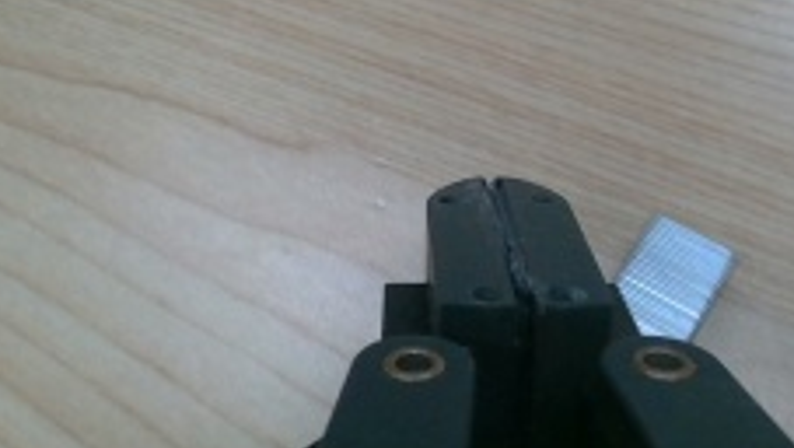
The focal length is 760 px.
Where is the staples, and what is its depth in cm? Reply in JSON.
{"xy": [676, 274], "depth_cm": 10.7}
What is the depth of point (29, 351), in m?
0.12
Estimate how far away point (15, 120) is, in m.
0.14
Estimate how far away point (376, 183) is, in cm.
12.5
